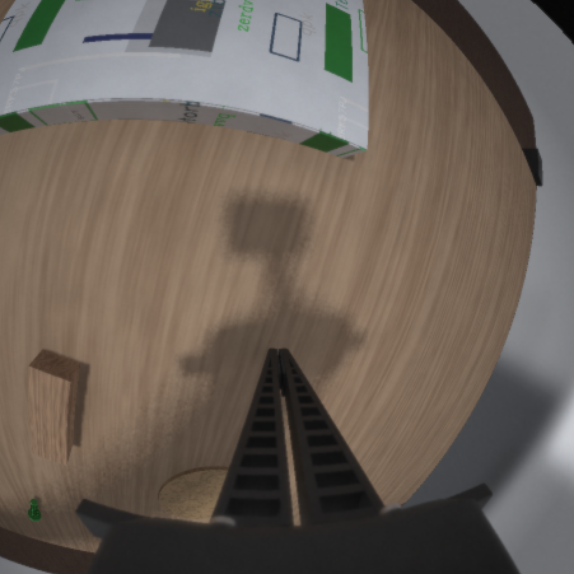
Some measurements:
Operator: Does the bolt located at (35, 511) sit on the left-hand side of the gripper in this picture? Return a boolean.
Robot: True
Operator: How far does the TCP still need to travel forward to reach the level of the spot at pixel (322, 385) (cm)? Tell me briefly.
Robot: Estimated 2.6 cm.
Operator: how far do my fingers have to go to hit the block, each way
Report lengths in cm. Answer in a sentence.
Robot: The move is 12.6 cm to the left, 1.1 cm down and 5.6 cm back.
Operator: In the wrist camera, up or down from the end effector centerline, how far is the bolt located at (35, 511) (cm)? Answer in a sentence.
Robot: Nudge it 15.4 cm down.
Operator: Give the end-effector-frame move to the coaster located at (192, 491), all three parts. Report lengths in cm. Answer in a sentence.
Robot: Move 6.7 cm to the left, 12.8 cm down and 0.7 cm back.
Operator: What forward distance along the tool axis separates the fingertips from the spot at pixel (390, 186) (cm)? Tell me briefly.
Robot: Around 2.9 cm to go.
